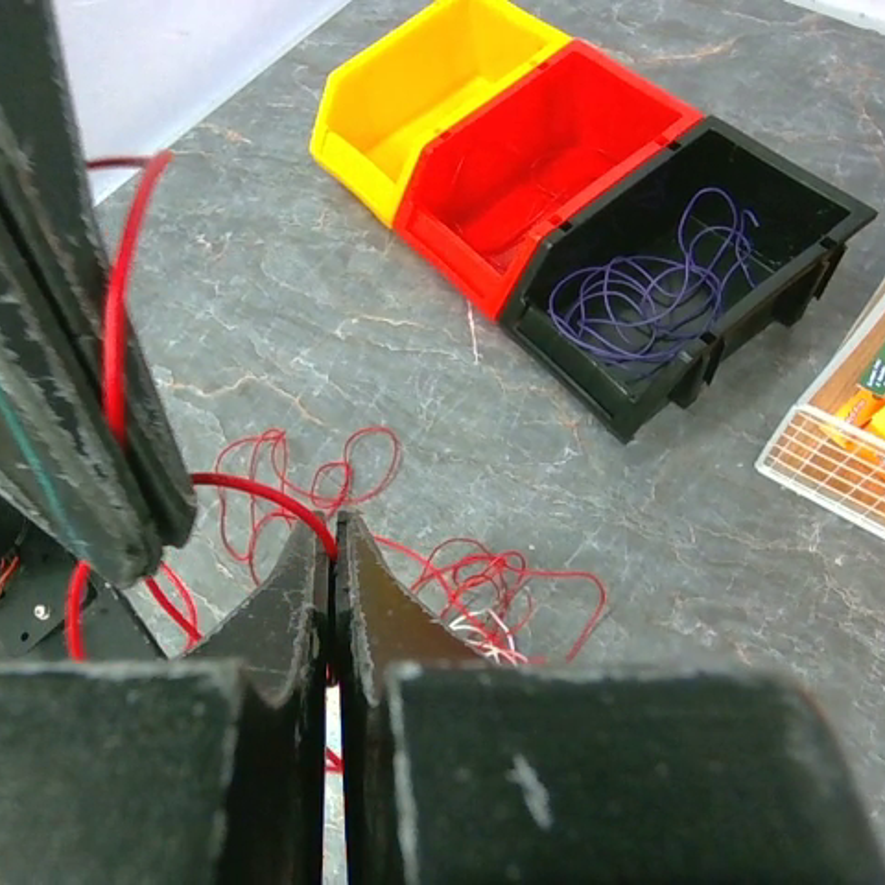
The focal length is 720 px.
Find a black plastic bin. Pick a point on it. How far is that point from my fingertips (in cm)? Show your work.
Where the fingertips would meet: at (330, 532), depth ≈ 14.9 cm
Black plastic bin: at (810, 216), depth ≈ 42.5 cm
Ahead = object depth - fingertip depth = 42.5 - 14.9 = 27.6 cm
Right of the fingertips ≈ 28.2 cm
Down from the fingertips ≈ -15.3 cm
Distance = sqrt(ahead^2 + right^2 + down^2) = sqrt(27.6^2 + 28.2^2 + (-15.3)^2) = 42.3 cm
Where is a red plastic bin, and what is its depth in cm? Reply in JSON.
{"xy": [502, 179], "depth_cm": 55.7}
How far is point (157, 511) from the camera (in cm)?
9.9
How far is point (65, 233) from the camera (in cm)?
8.3
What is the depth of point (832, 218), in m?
0.412
